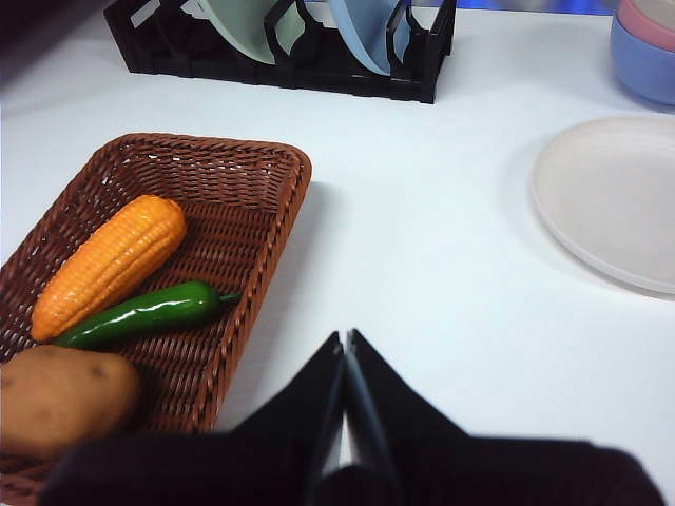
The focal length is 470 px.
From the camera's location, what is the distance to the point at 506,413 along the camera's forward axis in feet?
1.023

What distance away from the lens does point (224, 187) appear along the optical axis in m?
0.429

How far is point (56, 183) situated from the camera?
0.500m

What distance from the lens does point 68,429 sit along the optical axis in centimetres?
25.8

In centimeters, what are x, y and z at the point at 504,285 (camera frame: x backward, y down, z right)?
(-37.6, 2.6, 12.5)

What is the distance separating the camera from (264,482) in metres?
0.053

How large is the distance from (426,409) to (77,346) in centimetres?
30.8

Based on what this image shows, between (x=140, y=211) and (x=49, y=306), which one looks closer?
(x=49, y=306)

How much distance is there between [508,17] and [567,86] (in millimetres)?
182

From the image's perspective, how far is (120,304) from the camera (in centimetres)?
33.8

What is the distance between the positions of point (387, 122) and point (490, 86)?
0.442ft

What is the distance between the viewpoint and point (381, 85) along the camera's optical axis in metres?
0.548

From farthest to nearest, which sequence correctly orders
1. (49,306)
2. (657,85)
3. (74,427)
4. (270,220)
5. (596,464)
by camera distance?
1. (657,85)
2. (270,220)
3. (49,306)
4. (74,427)
5. (596,464)

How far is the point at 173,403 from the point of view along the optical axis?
0.318 m

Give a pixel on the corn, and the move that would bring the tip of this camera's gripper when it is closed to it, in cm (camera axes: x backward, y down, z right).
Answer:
(109,265), offset (-22.2, -2.0, -17.2)

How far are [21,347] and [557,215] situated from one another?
1.398ft

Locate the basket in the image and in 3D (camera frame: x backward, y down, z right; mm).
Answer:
[276, 221], at (-349, -22, -51)

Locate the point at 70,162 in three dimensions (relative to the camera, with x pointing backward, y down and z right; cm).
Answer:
(-52.2, -9.7, -30.1)

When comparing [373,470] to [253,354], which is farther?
[253,354]
